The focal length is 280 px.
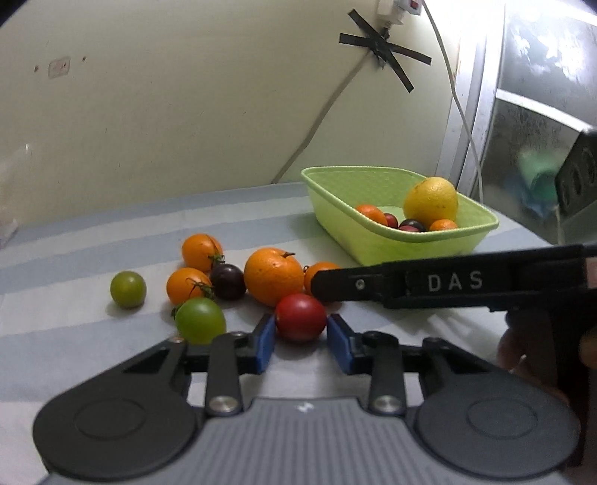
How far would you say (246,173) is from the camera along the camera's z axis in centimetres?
40.2

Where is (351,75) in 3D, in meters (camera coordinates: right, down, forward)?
(0.075, -0.300, 0.384)

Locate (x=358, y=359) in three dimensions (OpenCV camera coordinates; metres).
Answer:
(0.020, 0.040, 0.102)

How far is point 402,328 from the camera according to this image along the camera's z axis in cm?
17.8

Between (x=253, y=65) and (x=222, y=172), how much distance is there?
0.539ft

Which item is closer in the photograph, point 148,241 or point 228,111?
point 148,241

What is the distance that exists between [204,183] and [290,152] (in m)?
0.142

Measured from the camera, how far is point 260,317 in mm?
176

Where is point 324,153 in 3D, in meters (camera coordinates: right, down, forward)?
(0.031, -0.175, 0.447)

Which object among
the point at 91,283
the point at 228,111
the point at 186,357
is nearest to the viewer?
the point at 186,357

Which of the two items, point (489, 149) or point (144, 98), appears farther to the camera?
point (489, 149)

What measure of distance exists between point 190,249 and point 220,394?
0.155 m

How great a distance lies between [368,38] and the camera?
1.145 ft

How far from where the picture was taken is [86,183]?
280mm

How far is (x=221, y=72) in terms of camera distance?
0.299 m

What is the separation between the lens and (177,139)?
1.058 feet

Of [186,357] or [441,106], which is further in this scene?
[441,106]

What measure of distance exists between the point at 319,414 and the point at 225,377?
3.1cm

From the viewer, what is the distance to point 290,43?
31.4 cm

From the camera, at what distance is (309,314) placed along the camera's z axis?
0.473ft

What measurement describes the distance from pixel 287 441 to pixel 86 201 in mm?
401

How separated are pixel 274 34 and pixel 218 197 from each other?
251 millimetres

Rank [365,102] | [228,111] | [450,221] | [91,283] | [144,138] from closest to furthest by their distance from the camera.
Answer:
[91,283] → [450,221] → [144,138] → [228,111] → [365,102]
